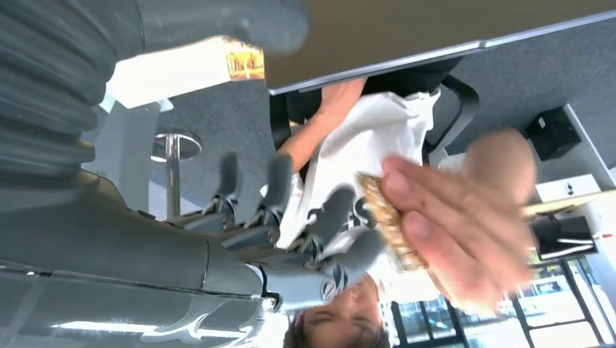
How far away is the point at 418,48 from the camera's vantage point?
20.1 centimetres

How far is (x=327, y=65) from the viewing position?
206 millimetres

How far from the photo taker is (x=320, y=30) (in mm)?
224

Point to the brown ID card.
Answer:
(388,221)

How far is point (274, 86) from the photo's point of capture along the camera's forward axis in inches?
7.98

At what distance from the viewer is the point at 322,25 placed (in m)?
0.23
